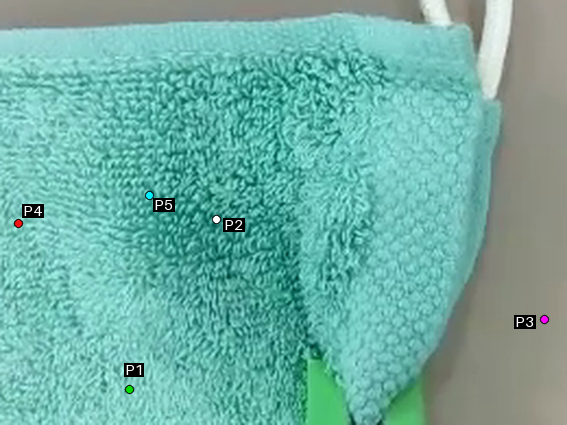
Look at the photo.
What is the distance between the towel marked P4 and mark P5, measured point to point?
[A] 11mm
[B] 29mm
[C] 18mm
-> B
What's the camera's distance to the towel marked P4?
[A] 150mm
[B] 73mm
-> A
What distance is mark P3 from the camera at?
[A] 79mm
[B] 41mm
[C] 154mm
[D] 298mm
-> C
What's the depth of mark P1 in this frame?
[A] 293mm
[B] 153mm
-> B
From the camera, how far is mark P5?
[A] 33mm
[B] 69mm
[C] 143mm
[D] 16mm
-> C
